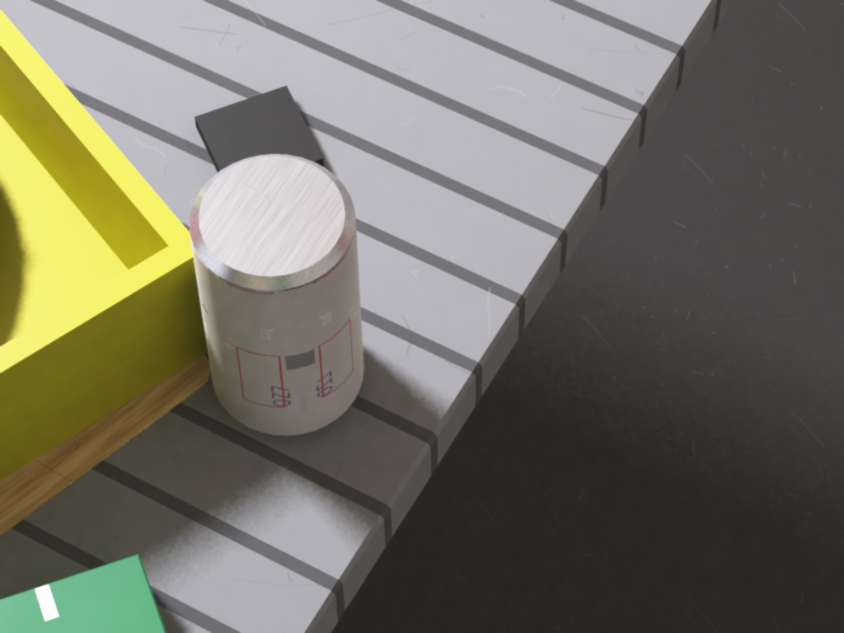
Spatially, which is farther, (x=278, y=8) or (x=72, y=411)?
(x=278, y=8)

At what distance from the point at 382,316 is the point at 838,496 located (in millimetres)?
1020

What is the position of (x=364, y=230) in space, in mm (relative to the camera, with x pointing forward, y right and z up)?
(1137, -26, 39)

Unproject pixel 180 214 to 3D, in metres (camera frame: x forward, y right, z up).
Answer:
(1.142, -0.110, 0.046)

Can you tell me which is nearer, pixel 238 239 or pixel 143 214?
pixel 238 239

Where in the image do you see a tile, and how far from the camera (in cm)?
[257, 129], 115.8 cm

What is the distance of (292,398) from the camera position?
1048 millimetres

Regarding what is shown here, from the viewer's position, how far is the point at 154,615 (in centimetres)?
100.4

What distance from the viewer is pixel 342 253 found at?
0.987 m

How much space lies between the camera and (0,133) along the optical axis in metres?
1.164

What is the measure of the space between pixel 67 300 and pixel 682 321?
110.2 centimetres

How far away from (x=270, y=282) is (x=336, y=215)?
0.039 m

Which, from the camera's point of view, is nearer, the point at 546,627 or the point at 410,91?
the point at 410,91

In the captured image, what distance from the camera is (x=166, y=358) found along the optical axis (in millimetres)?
1083

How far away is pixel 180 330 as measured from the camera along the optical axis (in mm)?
1074

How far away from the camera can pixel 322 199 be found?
39.24 inches

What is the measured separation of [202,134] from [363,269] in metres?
0.103

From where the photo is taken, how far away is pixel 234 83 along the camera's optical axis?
1182 mm
